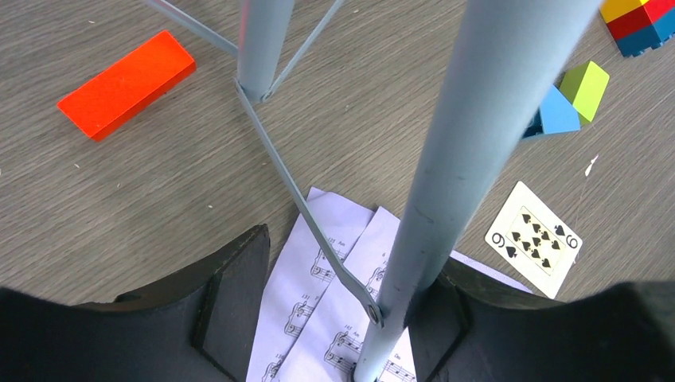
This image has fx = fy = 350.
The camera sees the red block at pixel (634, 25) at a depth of 12.6 inches.
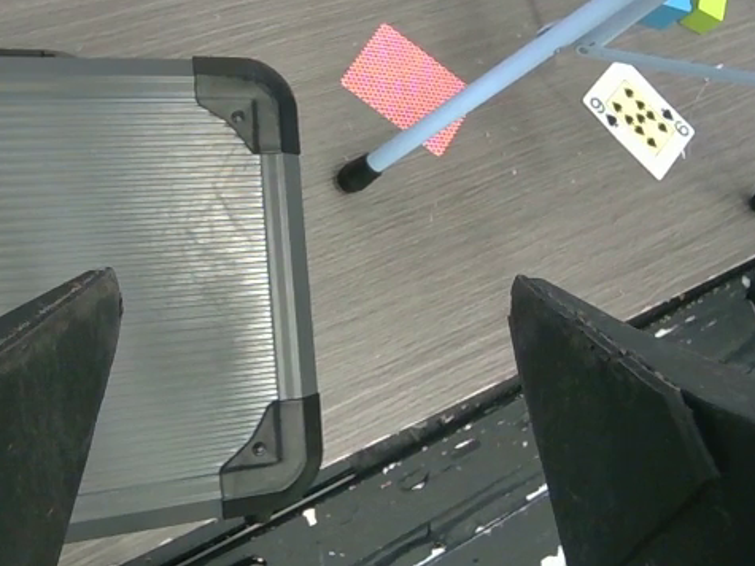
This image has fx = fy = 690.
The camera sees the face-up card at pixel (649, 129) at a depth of 21.4 inches.
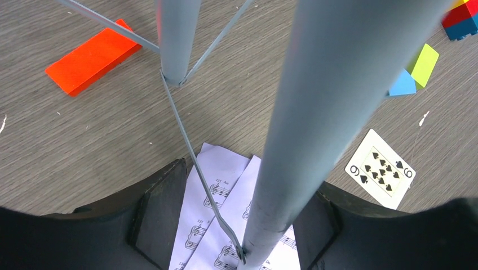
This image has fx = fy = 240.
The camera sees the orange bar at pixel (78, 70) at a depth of 7.8 inches.
